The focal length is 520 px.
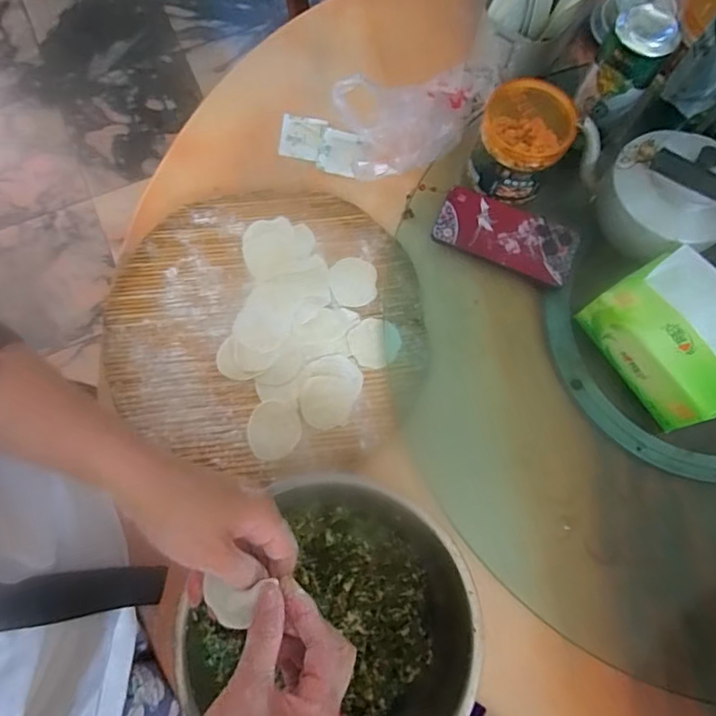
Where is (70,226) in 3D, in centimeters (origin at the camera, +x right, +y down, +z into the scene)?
(-79.5, -36.3, 142.8)

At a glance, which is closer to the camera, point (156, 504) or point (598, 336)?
point (156, 504)

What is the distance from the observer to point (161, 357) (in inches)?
22.56

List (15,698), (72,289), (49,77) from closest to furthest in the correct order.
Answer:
(15,698) < (72,289) < (49,77)

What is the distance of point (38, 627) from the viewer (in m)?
0.319

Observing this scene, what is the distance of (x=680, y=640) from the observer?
1.741ft

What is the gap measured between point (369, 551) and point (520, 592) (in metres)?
0.162

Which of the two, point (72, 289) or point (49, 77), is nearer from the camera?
point (72, 289)

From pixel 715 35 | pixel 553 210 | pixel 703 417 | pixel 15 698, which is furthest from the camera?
pixel 553 210

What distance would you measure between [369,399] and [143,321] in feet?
0.887

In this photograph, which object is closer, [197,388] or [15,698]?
[15,698]

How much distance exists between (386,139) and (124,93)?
4.271ft

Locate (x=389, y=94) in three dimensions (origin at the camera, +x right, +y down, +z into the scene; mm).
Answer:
(35, -299, 587)

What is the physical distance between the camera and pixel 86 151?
4.876 ft

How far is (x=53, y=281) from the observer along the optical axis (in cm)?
139.9

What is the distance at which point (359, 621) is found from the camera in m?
0.480

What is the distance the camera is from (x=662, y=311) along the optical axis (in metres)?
0.503

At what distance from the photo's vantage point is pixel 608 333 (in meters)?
0.539

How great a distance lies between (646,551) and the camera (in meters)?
0.531

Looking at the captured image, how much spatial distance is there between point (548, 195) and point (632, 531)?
441mm

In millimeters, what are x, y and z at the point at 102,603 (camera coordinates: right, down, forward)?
(-182, 175, 368)

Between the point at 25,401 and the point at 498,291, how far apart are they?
0.484 m

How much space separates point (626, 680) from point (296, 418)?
405 millimetres
